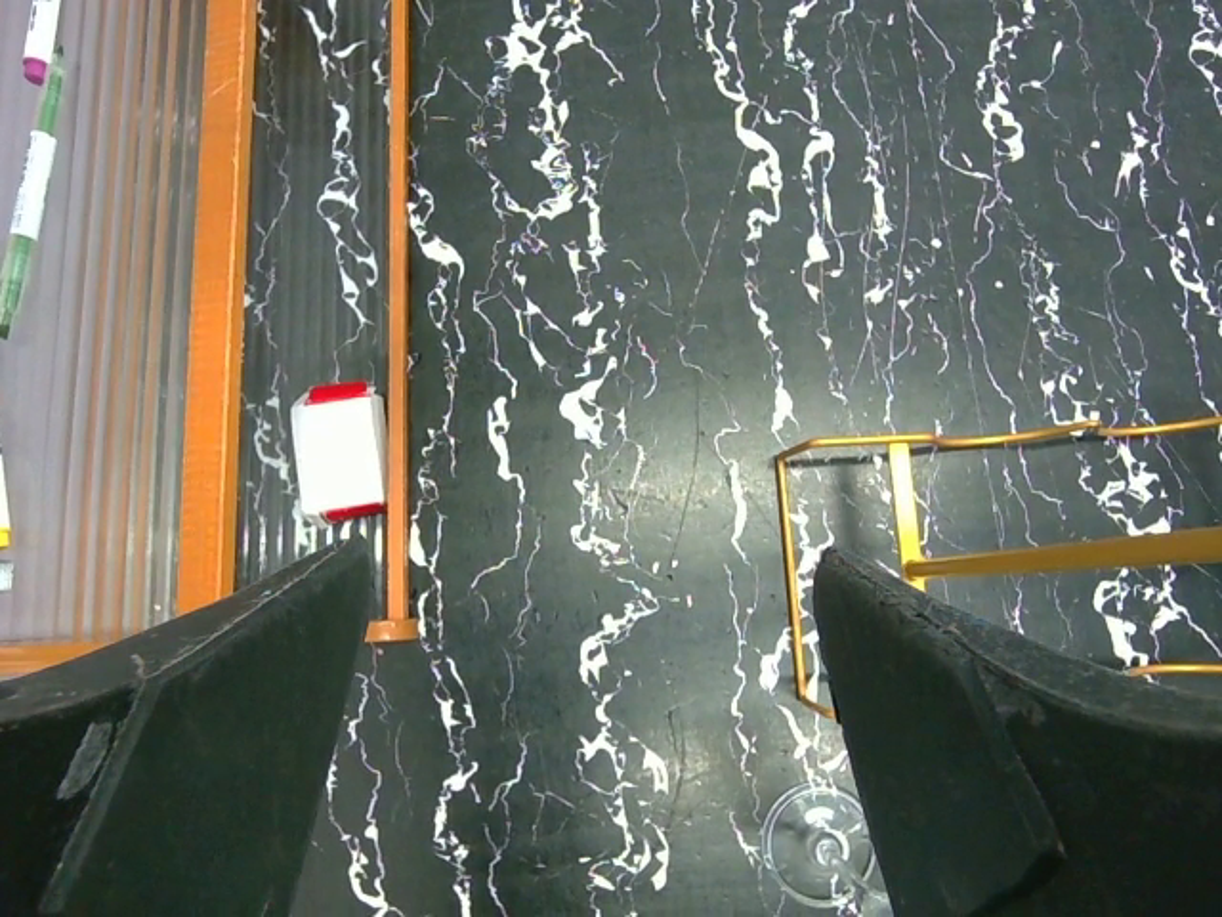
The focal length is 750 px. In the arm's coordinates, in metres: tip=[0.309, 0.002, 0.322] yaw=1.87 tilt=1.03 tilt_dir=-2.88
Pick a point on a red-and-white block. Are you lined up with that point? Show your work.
Red-and-white block: at (337, 419)
Going straight down, the gripper lands at: (570, 577)
Error right in the picture ≈ -0.139 m
Error up in the picture ≈ 0.091 m
Picture right, in the arm's axes = (cos(yaw), sin(yaw)) = (cos(1.87), sin(1.87)) = (-0.295, 0.956)
Picture up, in the arm's axes = (-sin(yaw), cos(yaw)) = (-0.956, -0.295)
Move = error right × picture right + error up × picture up = -0.139 × (-0.295, 0.956) + 0.091 × (-0.956, -0.295) = (-0.046, -0.160) m
Target = tip + move = (0.309, 0.002) + (-0.046, -0.160) = (0.263, -0.158) m
Distance to move = √((-0.046)² + (-0.160)²) = 0.166 m
Lined up (within 0.02 m)? 0.166 ≥ 0.02, so no
